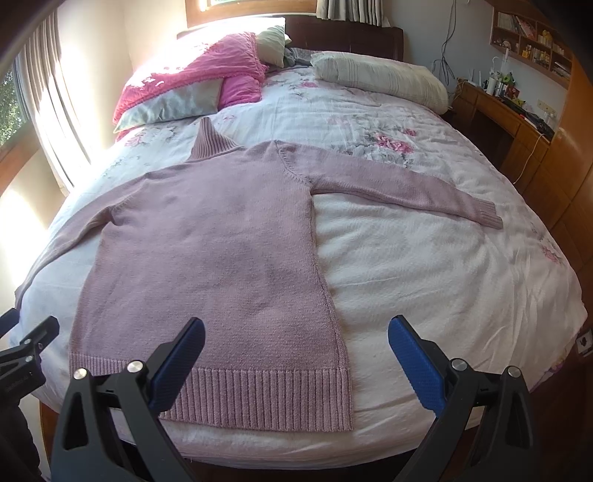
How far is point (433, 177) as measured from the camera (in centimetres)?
42.5

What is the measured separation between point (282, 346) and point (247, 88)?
86.7 cm

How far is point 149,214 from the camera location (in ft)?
1.28

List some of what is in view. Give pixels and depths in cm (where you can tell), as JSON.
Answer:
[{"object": "bed", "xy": [445, 282], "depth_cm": 28.0}, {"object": "wooden desk", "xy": [515, 126]}, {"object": "white bolster", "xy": [382, 78], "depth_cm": 80.2}, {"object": "dusty-pink knitted turtleneck sweater", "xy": [208, 256], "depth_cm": 32.3}]

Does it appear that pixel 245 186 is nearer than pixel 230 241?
No

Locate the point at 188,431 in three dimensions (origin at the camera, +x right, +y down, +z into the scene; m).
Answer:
(-0.126, 0.210, 0.181)

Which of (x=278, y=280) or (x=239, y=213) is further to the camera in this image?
(x=239, y=213)

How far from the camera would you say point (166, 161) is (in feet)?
1.77

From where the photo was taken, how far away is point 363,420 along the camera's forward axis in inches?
7.58

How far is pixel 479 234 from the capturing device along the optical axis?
339 mm

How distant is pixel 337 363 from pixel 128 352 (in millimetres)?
272

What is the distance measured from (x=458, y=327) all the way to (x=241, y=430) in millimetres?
301

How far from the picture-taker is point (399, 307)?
0.27 metres

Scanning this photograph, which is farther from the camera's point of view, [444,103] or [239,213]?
[444,103]

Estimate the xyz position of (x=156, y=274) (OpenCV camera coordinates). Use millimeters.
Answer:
(-214, 34, 298)

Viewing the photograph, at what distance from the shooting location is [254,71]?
711 mm

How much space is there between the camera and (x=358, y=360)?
0.23 meters

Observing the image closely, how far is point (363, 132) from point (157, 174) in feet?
1.84
